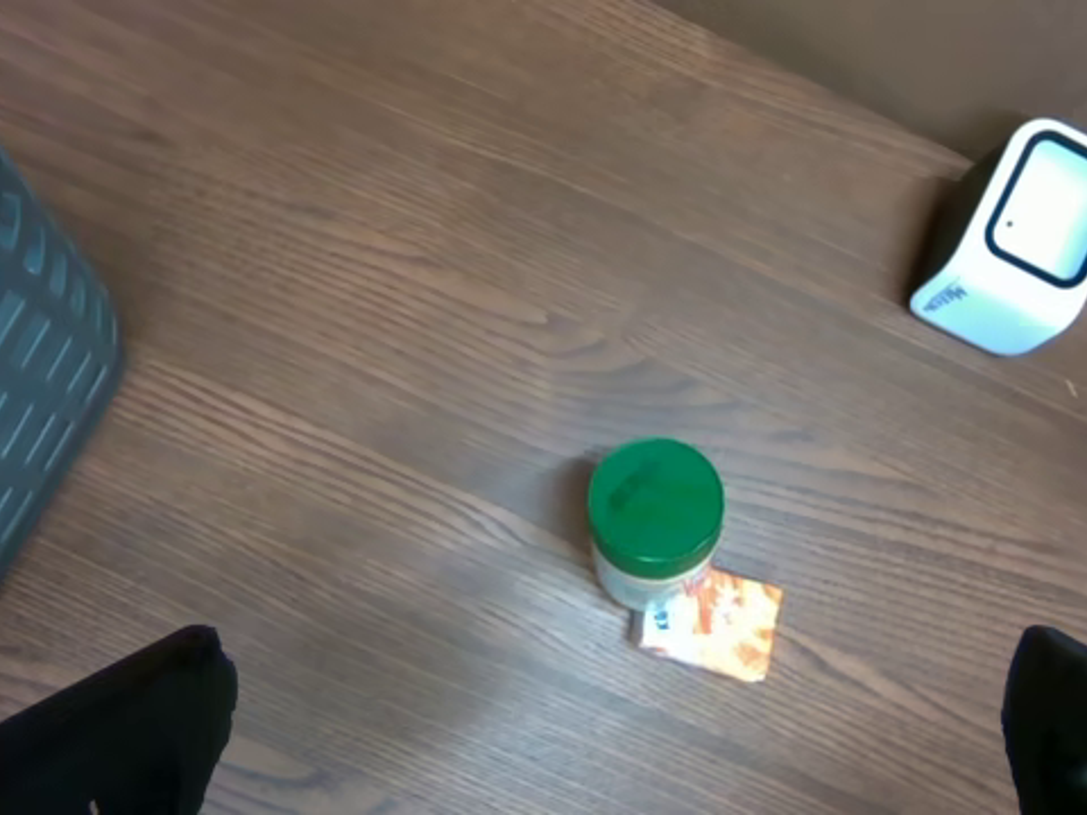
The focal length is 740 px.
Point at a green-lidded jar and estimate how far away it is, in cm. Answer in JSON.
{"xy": [657, 490], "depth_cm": 35.5}
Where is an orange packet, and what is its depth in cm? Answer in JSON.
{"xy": [707, 625], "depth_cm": 40.5}
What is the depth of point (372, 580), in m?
0.41
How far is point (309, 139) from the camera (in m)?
0.46
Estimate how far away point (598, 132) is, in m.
0.50
